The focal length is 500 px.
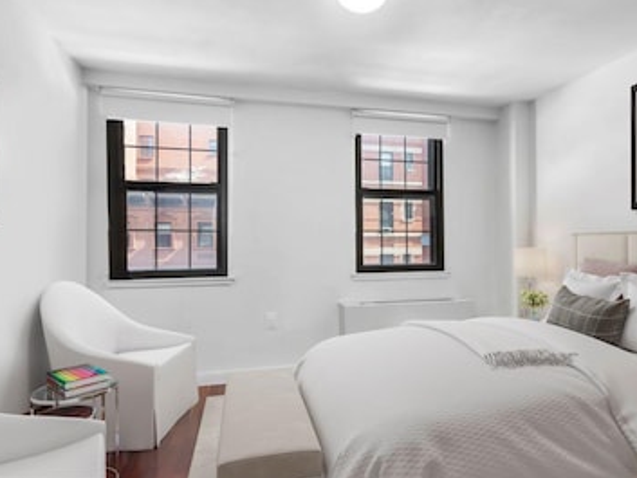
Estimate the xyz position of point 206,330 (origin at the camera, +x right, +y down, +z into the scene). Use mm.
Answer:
(-884, 760, 4331)

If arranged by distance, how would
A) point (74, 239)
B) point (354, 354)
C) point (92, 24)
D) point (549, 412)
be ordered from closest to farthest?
point (549, 412), point (354, 354), point (92, 24), point (74, 239)

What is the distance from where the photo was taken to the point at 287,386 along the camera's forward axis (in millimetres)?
2461

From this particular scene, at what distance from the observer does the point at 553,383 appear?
183 cm

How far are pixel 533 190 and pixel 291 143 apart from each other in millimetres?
2269

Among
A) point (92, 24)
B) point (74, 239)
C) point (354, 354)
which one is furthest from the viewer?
point (74, 239)

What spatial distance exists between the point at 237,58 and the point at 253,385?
234cm

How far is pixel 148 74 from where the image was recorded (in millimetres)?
4124

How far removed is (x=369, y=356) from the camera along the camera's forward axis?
234 centimetres

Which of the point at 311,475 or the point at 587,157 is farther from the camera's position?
the point at 587,157

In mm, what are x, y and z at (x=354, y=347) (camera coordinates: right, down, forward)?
(203, 549, 2535)

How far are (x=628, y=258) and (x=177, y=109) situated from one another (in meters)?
3.61

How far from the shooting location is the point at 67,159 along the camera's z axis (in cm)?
378

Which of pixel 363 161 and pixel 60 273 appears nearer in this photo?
pixel 60 273

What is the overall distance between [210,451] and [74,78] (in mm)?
2825

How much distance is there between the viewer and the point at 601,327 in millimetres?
2449

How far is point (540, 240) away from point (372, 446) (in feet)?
10.9

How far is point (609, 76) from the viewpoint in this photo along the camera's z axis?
345 cm

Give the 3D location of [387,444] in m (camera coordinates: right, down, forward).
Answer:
(0.23, 0.66, 1.59)

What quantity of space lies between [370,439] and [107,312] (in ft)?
8.35

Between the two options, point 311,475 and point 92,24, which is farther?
point 92,24

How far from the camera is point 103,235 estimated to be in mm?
4218

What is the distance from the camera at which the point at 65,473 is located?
5.98 ft
